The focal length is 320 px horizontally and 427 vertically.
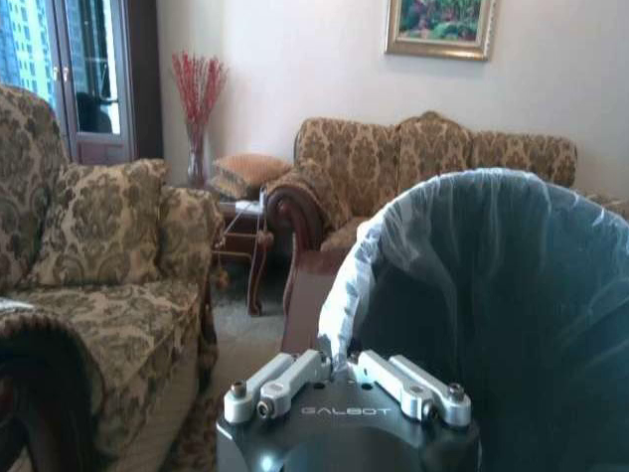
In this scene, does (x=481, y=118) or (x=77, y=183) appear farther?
(x=481, y=118)

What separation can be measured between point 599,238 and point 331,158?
7.230 feet

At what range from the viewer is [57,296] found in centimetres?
107.7

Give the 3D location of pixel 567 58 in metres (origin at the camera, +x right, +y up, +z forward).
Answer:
(2.019, 1.060, 2.522)

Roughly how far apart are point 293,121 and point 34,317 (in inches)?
90.14

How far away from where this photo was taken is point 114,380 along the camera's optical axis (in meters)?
0.79

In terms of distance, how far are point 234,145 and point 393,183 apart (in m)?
1.33

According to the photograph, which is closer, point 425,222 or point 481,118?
point 425,222

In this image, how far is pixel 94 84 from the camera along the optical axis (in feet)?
7.76

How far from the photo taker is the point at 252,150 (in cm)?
274.0

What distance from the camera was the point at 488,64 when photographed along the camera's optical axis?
2.56 m

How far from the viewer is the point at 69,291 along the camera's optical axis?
1.10 m

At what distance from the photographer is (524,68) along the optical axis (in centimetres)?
254.8

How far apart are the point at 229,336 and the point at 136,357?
3.268 ft

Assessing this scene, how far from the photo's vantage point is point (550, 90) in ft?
8.41

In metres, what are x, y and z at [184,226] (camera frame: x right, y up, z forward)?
(-0.532, 0.031, 1.339)

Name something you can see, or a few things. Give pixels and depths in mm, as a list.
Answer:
- bin (494, 295): 255 mm

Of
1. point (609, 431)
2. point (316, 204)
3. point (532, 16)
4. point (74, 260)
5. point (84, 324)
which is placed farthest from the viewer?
point (532, 16)
